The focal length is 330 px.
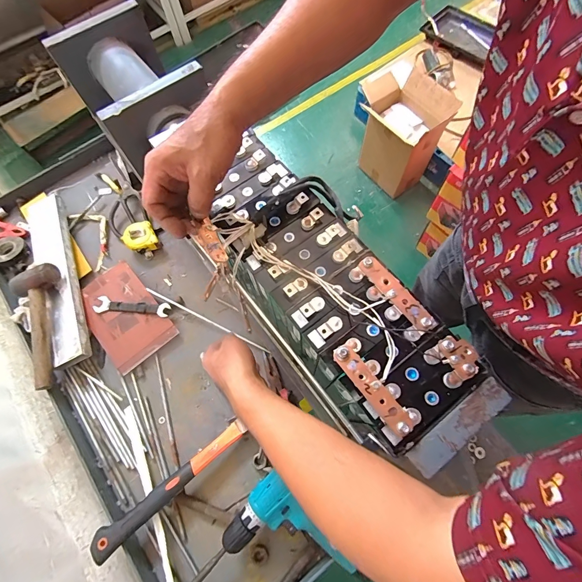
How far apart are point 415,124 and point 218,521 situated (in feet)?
4.93

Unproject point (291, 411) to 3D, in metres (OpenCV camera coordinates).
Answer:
(0.001, 0.124, 0.340)

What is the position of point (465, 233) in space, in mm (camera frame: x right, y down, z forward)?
(184, -61, 348)

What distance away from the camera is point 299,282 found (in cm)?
39.3

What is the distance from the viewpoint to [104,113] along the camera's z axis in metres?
0.55

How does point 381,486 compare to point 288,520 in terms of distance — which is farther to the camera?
point 288,520

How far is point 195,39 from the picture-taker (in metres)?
2.14

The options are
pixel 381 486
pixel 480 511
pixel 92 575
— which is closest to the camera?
pixel 480 511

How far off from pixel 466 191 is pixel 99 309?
687 millimetres

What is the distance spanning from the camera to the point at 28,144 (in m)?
1.67

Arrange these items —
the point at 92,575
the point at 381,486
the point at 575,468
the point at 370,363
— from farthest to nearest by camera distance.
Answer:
the point at 92,575 → the point at 370,363 → the point at 381,486 → the point at 575,468

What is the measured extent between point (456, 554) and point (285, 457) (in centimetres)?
14.3

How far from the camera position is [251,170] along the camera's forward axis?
46.0 cm

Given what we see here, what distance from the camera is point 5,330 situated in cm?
125.6

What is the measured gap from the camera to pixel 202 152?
32.3 centimetres

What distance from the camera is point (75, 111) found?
66.32 inches

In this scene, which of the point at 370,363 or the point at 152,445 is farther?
the point at 152,445

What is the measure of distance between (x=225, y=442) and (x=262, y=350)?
6.94 inches

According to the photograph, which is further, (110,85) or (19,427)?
(19,427)

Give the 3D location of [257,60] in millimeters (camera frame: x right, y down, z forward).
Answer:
(-32, -225, 320)

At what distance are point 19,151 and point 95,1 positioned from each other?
1.02 m

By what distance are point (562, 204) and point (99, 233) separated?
0.84 meters

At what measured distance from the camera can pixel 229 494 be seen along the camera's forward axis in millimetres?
587
